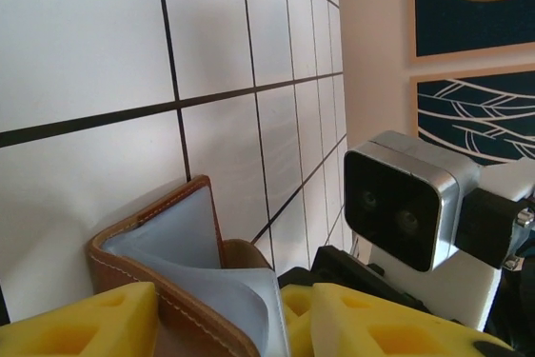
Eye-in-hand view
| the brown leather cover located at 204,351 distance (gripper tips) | 1.4 centimeters |
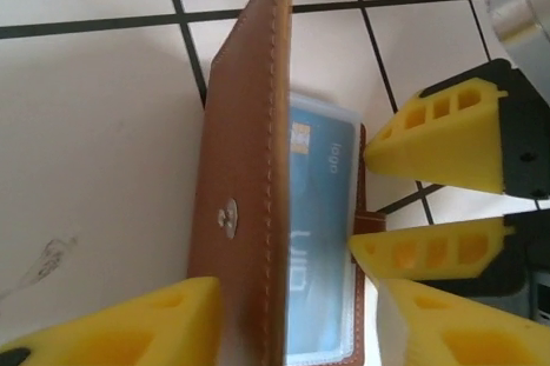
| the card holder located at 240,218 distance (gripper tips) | 2.3 centimeters |
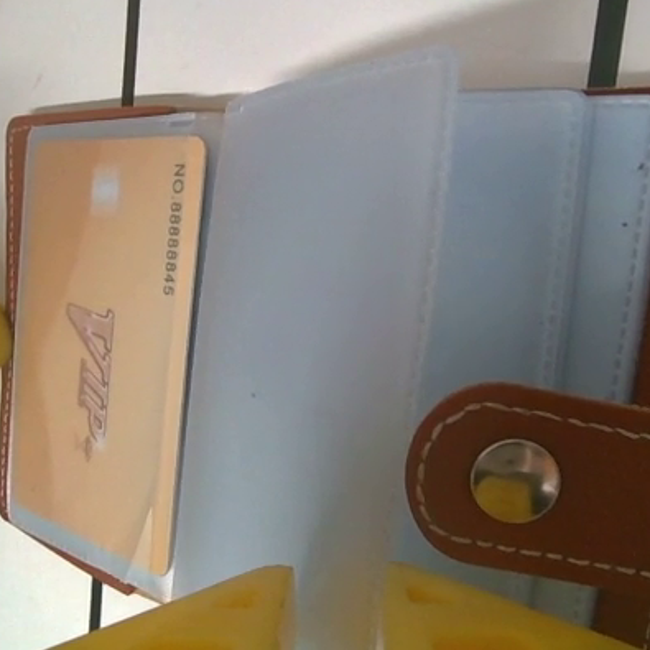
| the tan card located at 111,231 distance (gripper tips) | 8.4 centimeters |
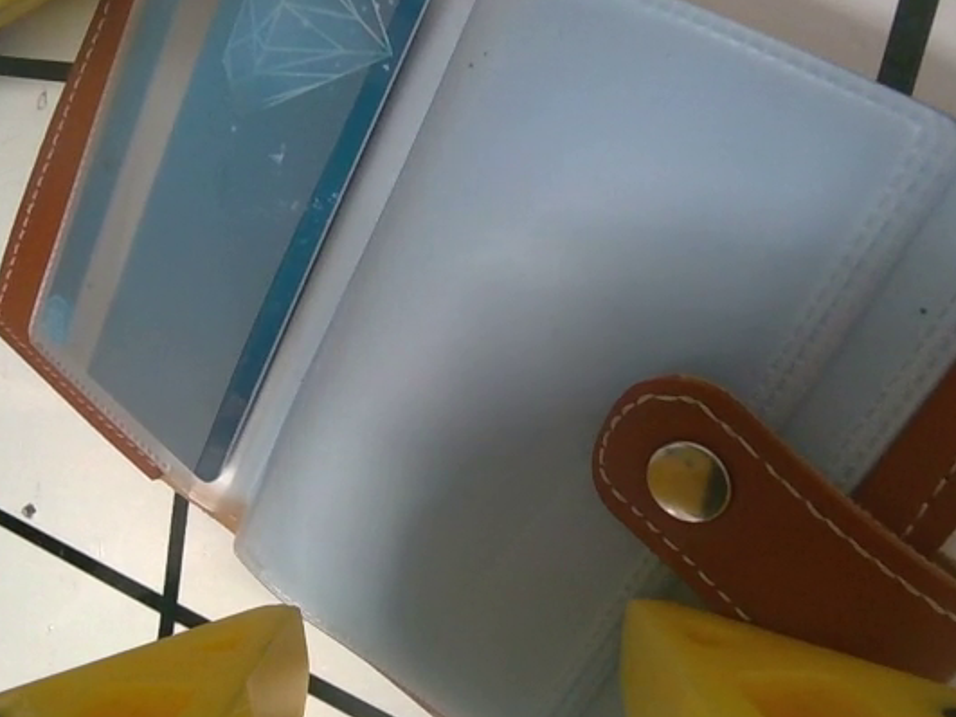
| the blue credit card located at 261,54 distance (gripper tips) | 8.8 centimeters |
